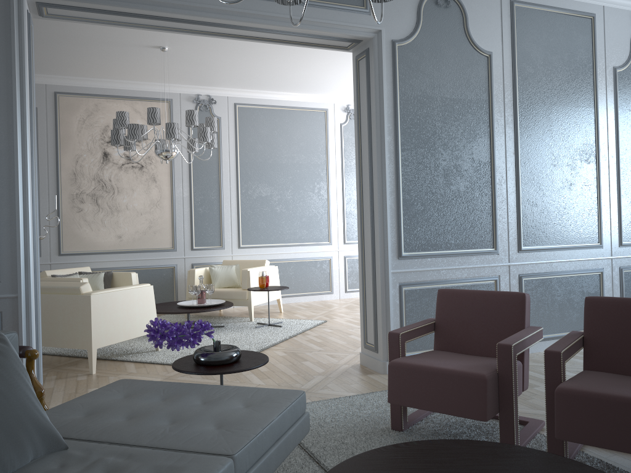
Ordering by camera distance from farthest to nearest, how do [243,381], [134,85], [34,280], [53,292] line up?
[134,85]
[53,292]
[243,381]
[34,280]

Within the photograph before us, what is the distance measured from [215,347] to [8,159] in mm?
1453

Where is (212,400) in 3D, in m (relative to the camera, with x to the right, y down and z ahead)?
(-0.36, 0.61, 1.90)

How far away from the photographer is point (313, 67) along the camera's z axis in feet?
19.8

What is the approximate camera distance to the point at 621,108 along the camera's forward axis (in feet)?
14.4

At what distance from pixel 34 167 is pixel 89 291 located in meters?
1.30

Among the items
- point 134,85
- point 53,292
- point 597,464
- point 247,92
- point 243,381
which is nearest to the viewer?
point 597,464

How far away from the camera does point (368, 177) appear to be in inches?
144

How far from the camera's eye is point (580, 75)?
4.23 m

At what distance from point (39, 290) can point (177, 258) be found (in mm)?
3612

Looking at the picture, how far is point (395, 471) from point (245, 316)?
4.68m

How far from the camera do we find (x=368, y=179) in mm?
3668

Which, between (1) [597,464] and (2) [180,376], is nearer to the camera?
(1) [597,464]

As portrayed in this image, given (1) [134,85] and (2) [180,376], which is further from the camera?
(1) [134,85]

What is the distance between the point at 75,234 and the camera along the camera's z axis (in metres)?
6.18

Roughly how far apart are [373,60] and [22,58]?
80.3 inches

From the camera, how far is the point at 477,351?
2.62 meters

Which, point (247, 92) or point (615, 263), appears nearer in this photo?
point (615, 263)

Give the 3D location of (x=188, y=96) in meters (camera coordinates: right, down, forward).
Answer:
(-1.55, -1.60, 6.69)

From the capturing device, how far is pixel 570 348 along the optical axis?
2.16 m

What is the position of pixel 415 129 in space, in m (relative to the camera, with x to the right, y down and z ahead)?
(0.67, -0.65, 3.65)

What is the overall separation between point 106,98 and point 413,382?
5.36m

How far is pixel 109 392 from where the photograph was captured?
2022mm
